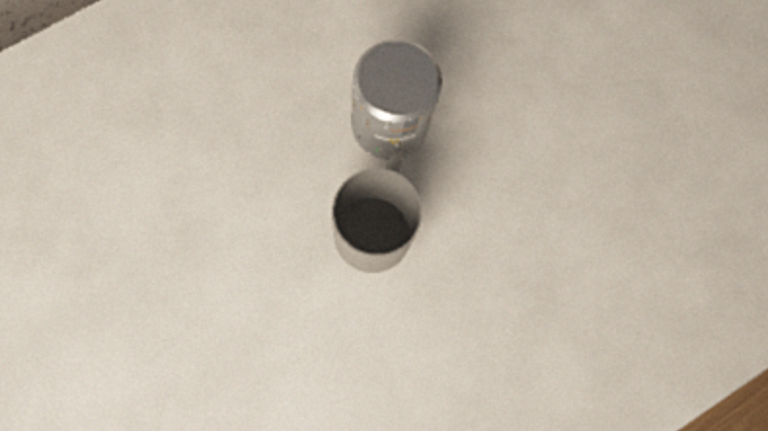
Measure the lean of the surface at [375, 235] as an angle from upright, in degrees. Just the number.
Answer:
90
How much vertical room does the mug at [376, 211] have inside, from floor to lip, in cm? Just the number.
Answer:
8.9
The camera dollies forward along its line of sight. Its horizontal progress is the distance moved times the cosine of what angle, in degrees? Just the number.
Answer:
77
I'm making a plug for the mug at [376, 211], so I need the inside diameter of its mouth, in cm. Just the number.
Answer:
7.0
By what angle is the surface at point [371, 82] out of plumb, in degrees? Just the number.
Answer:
90
